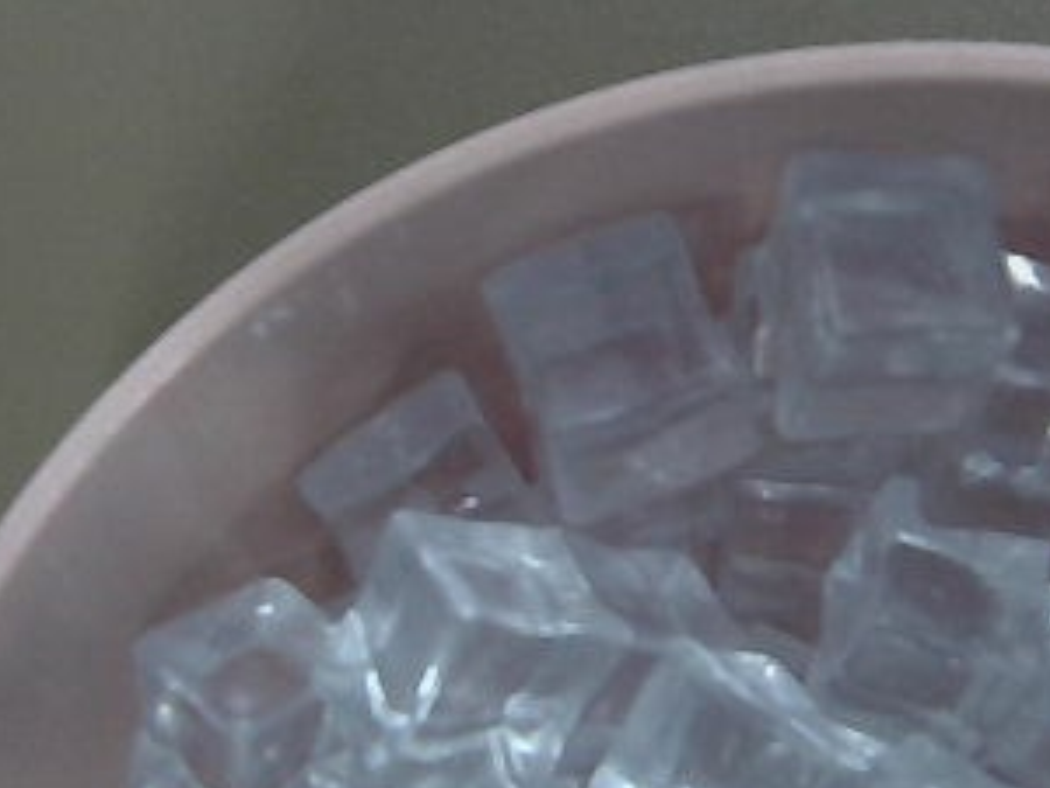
Judging by the image, how wide do you think the ice @ (638,394) is in centimeters?
Answer: 2.3
